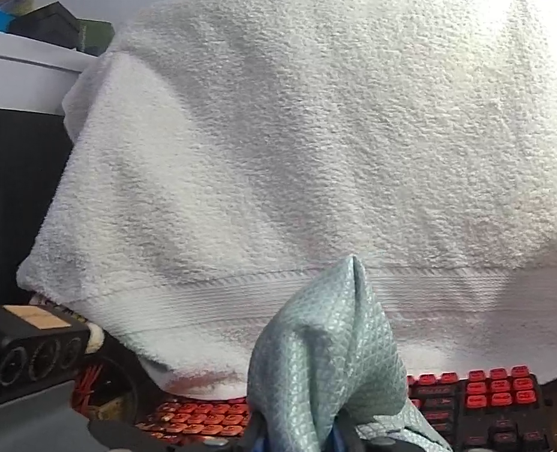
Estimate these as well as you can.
pixel (282, 72) camera depth (mm): 395
depth order pixel (189, 277) vs pixel (53, 363) - farther: pixel (189, 277)
pixel (138, 404) distance from lens (mm): 392
